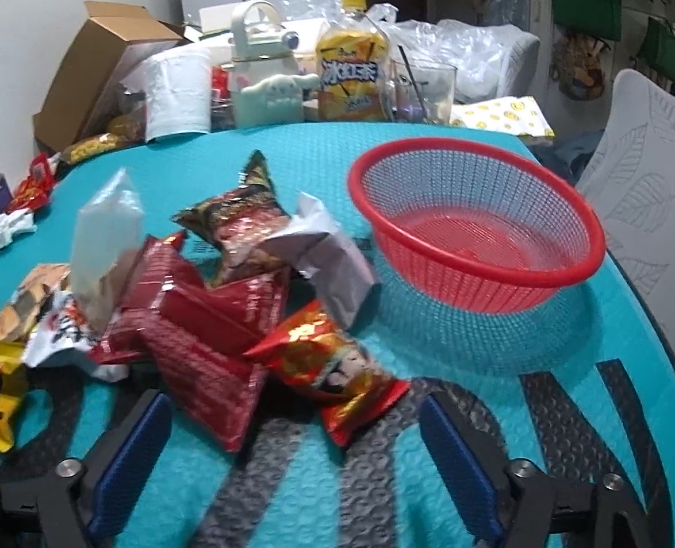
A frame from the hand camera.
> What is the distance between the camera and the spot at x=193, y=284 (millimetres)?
170
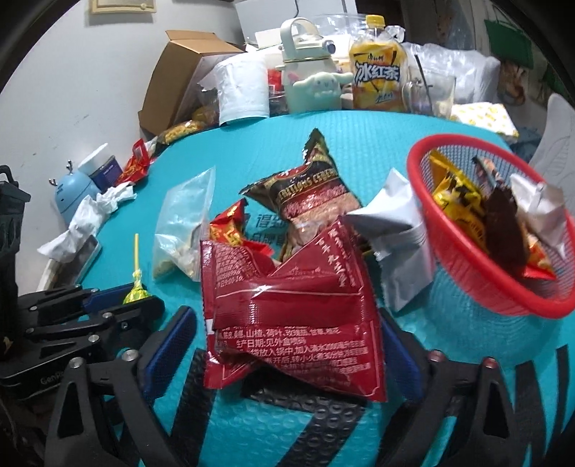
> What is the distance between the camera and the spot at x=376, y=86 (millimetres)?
256
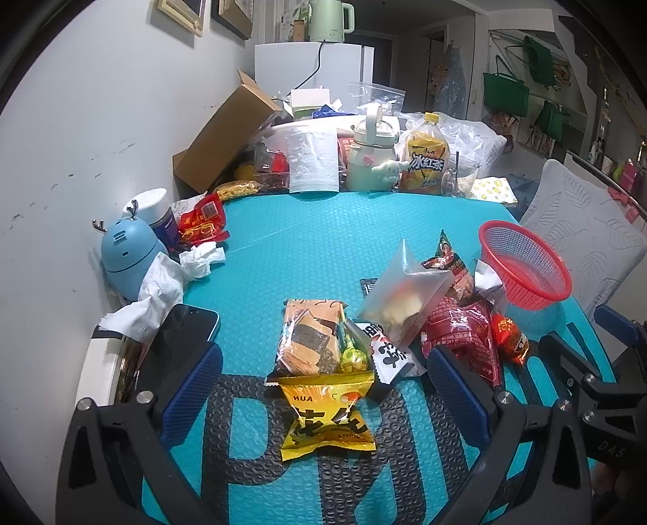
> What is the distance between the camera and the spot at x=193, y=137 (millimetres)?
492
